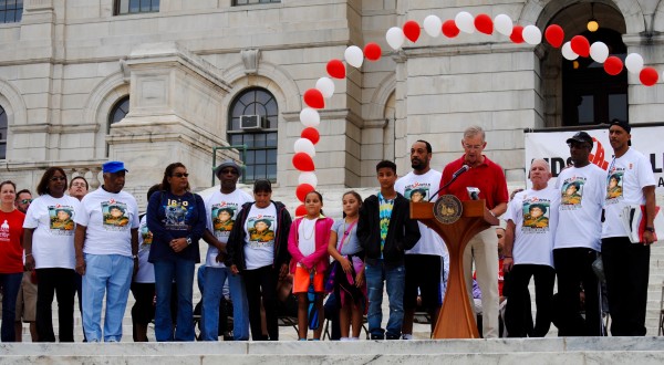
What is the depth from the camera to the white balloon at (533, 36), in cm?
2380.5
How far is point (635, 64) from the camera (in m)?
23.03
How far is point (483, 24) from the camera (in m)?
24.17
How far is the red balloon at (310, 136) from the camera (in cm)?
2270.3
